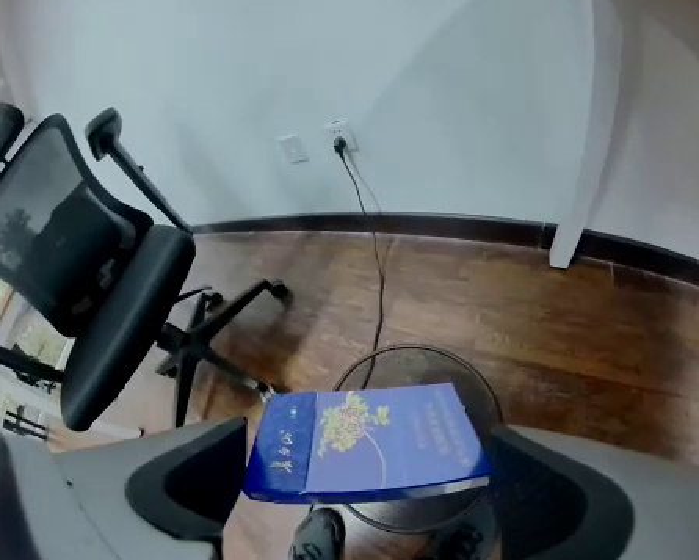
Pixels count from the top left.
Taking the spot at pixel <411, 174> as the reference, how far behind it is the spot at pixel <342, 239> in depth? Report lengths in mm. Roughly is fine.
roughly 307 millimeters
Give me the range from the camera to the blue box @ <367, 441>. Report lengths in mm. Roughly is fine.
roughly 78 millimeters
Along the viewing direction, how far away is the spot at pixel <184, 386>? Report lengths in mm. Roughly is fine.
roughly 625 millimeters
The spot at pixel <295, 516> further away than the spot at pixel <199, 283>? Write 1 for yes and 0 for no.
0
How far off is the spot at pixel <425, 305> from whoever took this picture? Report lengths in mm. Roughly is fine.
roughly 621 millimeters
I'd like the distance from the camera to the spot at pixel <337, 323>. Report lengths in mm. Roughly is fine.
roughly 700 millimeters
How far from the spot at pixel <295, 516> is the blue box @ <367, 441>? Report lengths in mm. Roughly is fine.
roughly 606 millimeters
